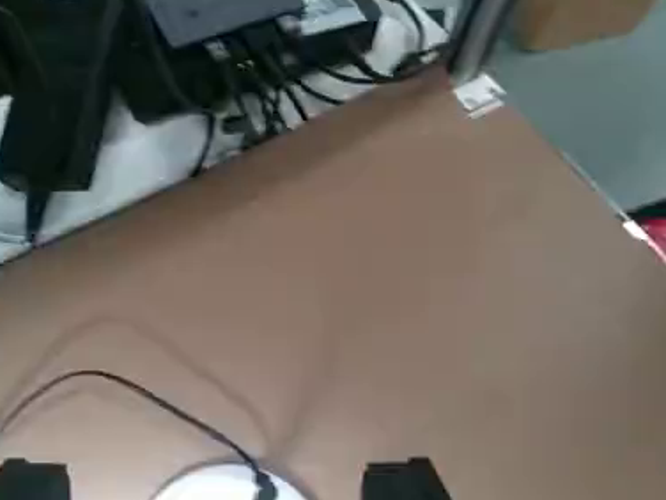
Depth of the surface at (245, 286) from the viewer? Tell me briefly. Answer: Roughly 22 inches from the viewpoint.
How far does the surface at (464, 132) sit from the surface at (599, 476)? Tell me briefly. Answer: About 13 inches.
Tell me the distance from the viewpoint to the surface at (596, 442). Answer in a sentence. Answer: That's 22 inches.
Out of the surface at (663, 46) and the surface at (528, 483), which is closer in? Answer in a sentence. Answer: That would be the surface at (528, 483).
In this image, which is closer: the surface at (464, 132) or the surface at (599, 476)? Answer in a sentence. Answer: The surface at (599, 476) is nearer.
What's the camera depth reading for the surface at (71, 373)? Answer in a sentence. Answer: It's roughly 20 inches from the lens.
